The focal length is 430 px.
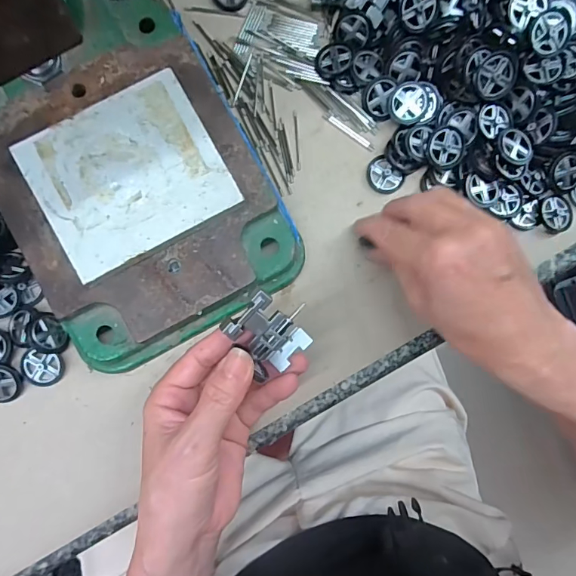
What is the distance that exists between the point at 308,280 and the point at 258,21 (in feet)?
0.640

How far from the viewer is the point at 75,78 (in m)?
0.271

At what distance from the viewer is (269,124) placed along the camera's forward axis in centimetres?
32.0

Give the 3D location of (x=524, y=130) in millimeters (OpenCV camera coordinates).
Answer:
(163, -108, 314)

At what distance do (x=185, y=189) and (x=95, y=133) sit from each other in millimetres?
62

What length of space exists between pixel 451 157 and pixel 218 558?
1.284 feet

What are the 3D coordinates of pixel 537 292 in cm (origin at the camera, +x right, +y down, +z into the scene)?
(13.6, 0.4, 24.0)

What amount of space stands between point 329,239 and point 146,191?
130mm

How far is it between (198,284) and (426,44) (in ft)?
0.747

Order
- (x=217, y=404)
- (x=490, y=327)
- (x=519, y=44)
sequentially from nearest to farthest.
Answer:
(x=217, y=404) → (x=490, y=327) → (x=519, y=44)

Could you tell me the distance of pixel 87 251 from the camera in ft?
0.803

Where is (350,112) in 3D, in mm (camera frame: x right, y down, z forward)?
(45, -127, 327)

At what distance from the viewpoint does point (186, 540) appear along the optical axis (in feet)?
0.710

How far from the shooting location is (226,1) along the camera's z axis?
33.0 centimetres

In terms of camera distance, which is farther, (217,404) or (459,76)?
(459,76)

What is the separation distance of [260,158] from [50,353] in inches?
7.85

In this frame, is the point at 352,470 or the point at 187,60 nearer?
the point at 187,60

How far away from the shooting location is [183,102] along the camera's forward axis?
263 mm

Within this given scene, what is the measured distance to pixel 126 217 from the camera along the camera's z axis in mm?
250

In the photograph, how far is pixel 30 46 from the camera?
13.6 centimetres

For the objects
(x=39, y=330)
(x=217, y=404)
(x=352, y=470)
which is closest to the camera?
(x=217, y=404)

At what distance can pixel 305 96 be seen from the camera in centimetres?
32.7
